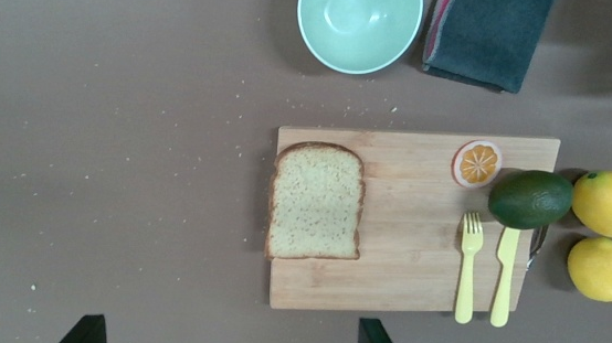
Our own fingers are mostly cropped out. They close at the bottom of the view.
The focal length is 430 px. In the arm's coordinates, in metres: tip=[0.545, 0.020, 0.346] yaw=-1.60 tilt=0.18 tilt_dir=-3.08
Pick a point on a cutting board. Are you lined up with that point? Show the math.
Cutting board: at (408, 267)
Spot straight below the gripper: (246, 138)
Gap right in the image ≈ 0.200 m
Gap up in the image ≈ -0.168 m
Image right, in the arm's axes = (cos(yaw), sin(yaw)) = (cos(-1.60), sin(-1.60)) = (-0.029, -1.000)
Image up, in the arm's axes = (-sin(yaw), cos(yaw)) = (1.000, -0.029)
Move = gap right × image right + gap up × image up = 0.200 × (-0.029, -1.000) + (-0.168) × (1.000, -0.029) = (-0.174, -0.195) m
Target = tip + move = (0.545, 0.020) + (-0.174, -0.195) = (0.371, -0.175) m
Distance to move = √((-0.174)² + (-0.195)²) = 0.261 m
Lined up (within 0.02 m)? 0.261 ≥ 0.02, so no
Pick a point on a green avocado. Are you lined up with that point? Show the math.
Green avocado: at (528, 199)
Spot straight below the gripper: (246, 138)
Gap right in the image ≈ 0.301 m
Gap up in the image ≈ -0.057 m
Image right, in the arm's axes = (cos(yaw), sin(yaw)) = (cos(-1.60), sin(-1.60)) = (-0.029, -1.000)
Image up, in the arm's axes = (-sin(yaw), cos(yaw)) = (1.000, -0.029)
Move = gap right × image right + gap up × image up = 0.301 × (-0.029, -1.000) + (-0.057) × (1.000, -0.029) = (-0.066, -0.299) m
Target = tip + move = (0.545, 0.020) + (-0.066, -0.299) = (0.479, -0.279) m
Distance to move = √((-0.066)² + (-0.299)²) = 0.306 m
Lined up (within 0.02 m)? 0.306 ≥ 0.02, so no
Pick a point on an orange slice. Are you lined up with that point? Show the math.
Orange slice: at (478, 159)
Spot straight below the gripper: (246, 138)
Gap right in the image ≈ 0.269 m
Gap up in the image ≈ -0.026 m
Image right, in the arm's axes = (cos(yaw), sin(yaw)) = (cos(-1.60), sin(-1.60)) = (-0.029, -1.000)
Image up, in the arm's axes = (-sin(yaw), cos(yaw)) = (1.000, -0.029)
Move = gap right × image right + gap up × image up = 0.269 × (-0.029, -1.000) + (-0.026) × (1.000, -0.029) = (-0.034, -0.268) m
Target = tip + move = (0.545, 0.020) + (-0.034, -0.268) = (0.511, -0.248) m
Distance to move = √((-0.034)² + (-0.268)²) = 0.270 m
Lined up (within 0.02 m)? 0.270 ≥ 0.02, so no
